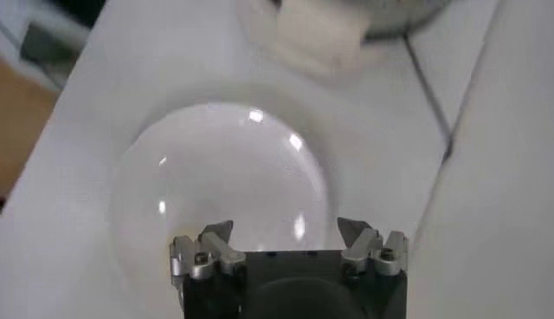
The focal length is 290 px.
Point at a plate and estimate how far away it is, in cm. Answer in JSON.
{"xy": [218, 166], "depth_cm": 42.8}
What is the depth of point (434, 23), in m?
0.50
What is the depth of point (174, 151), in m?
0.41
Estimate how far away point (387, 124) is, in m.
0.48
